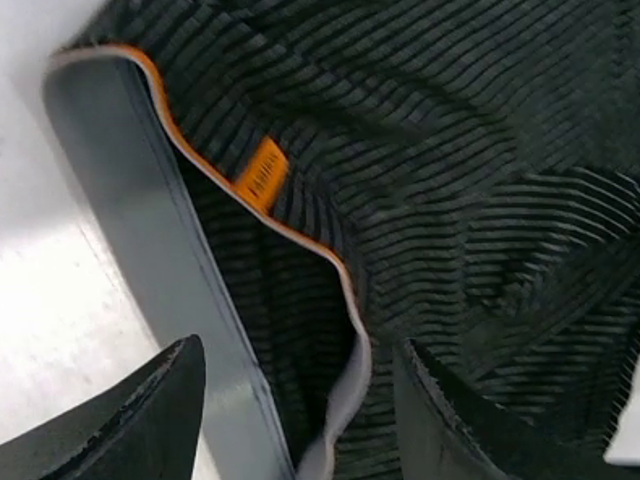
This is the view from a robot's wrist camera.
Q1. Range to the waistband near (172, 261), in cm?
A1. 21.7 cm

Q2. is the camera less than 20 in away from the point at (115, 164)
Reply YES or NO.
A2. YES

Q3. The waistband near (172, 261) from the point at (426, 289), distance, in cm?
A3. 10.4 cm

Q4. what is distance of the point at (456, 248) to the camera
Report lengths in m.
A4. 0.261 m

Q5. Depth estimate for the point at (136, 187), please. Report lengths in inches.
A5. 8.0 in

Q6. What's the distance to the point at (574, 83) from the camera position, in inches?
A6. 10.4 in

